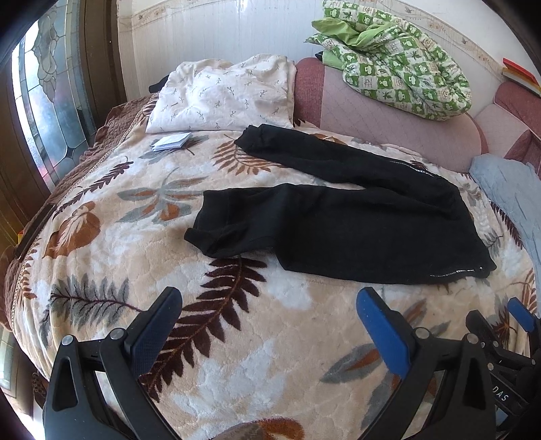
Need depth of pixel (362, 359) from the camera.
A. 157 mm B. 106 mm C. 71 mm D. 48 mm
A
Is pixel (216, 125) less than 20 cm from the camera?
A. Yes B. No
B
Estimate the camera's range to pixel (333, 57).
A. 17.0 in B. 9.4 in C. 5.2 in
A
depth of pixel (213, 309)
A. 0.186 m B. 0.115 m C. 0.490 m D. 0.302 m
A
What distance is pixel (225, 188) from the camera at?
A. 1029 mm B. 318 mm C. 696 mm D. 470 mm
B
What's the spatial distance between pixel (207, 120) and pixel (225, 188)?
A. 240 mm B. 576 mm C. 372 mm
A
